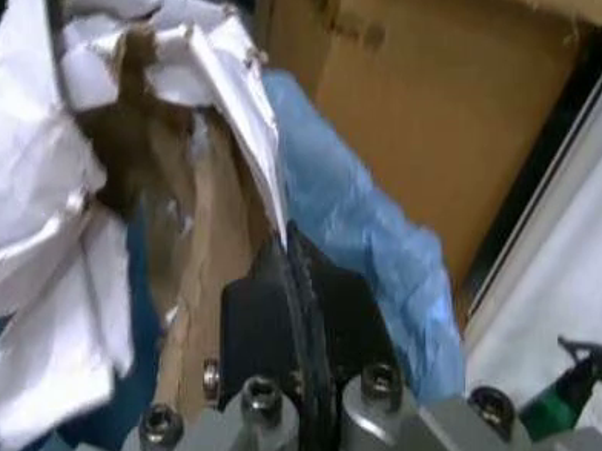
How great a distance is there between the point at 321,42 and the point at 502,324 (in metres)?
0.364

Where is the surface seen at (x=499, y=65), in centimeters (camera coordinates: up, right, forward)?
(15.7, 25.6, 69.8)

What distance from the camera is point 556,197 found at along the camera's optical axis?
680mm

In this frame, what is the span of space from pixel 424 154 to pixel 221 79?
639 millimetres

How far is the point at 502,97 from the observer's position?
2.368ft

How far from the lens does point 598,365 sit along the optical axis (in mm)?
544

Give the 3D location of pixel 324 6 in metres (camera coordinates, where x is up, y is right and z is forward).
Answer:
(0.213, 0.027, 0.667)

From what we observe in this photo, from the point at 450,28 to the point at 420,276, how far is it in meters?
0.495

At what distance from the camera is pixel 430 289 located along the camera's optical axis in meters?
0.226

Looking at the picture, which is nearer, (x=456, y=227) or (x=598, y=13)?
(x=598, y=13)

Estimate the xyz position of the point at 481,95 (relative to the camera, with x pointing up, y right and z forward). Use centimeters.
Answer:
(13.1, 23.9, 71.4)

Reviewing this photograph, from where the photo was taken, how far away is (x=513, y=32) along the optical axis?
679 mm

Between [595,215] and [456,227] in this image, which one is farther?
[456,227]

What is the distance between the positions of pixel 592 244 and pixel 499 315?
0.399 ft

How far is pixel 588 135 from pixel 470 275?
28.2 centimetres

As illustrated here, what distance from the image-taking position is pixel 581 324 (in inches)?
25.36

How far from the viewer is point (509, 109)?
28.84 inches

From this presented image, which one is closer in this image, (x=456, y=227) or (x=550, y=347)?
(x=550, y=347)

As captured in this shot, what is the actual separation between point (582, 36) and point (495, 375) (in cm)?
34.9

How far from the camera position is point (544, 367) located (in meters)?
0.680

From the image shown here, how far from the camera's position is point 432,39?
26.13 inches
